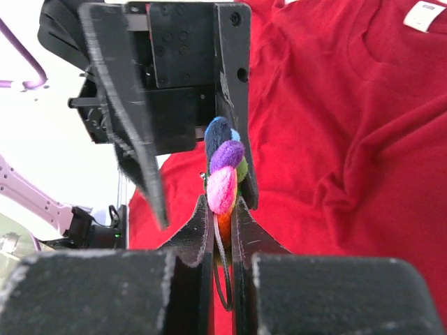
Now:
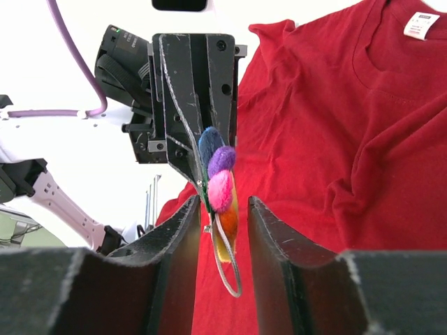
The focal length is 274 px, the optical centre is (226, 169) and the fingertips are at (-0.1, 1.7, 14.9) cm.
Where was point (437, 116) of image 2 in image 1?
[438, 118]
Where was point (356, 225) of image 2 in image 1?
[346, 223]
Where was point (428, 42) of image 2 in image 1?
[430, 35]
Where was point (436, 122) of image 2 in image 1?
[435, 124]
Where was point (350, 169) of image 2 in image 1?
[342, 165]
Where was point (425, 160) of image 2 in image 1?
[421, 161]
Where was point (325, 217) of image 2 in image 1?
[313, 212]
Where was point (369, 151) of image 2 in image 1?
[364, 147]
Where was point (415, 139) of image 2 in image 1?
[413, 140]
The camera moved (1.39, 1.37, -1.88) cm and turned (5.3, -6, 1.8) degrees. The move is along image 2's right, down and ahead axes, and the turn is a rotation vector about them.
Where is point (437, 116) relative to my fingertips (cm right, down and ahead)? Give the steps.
In image 1: (438, 118)
Lens distortion: small
With the camera's turn undone = (438, 118) rotated by (-5.3, 6, -1.8) degrees = (483, 133)
Disparity in x = 483 − 437 = 46 px
Pixels from centre = 483 − 226 = 257 px
Depth = (focal length × move right − pixels from centre × move ahead) ÷ disparity = (274 × 1.39 − 257 × (-1.88)) ÷ 46 = (380.86 − (-483.16)) ÷ 46 = 864.02 ÷ 46 = 18.8 cm
Right of the camera ≈ 14.7 cm
Down from the camera ≈ -3.7 cm
Offset = (right, down, depth) − fingertips = (14.7, -3.7, 18.8) − (-0.1, 1.7, 14.9) = (14.8, -5.4, 3.9) cm
Would the fingertips close on that exact spot? no
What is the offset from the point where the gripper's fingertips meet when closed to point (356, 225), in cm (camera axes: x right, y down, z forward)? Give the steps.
In image 1: (346, 223)
Lens distortion: small
With the camera's turn undone = (346, 223) rotated by (-5.3, 6, -1.8) degrees = (388, 249)
Disparity in x = 388 − 356 = 32 px
Pixels from centre = 388 − 226 = 162 px
Depth = (focal length × move right − pixels from centre × move ahead) ÷ disparity = (274 × 1.39 − 162 × (-1.88)) ÷ 32 = (380.86 − (-304.56)) ÷ 32 = 685.42 ÷ 32 = 21.4 cm
Right of the camera = (x − centre x) × depth ÷ focal length = (356 − 226) × 21.4 ÷ 274 = 10.2 cm
Down from the camera = (y − centre y) × depth ÷ focal length = (225 − 169) × 21.4 ÷ 274 = 4.4 cm
Offset = (right, down, depth) − fingertips = (10.2, 4.4, 21.4) − (-0.1, 1.7, 14.9) = (10.3, 2.7, 6.5) cm
Would the fingertips close on that exact spot? no
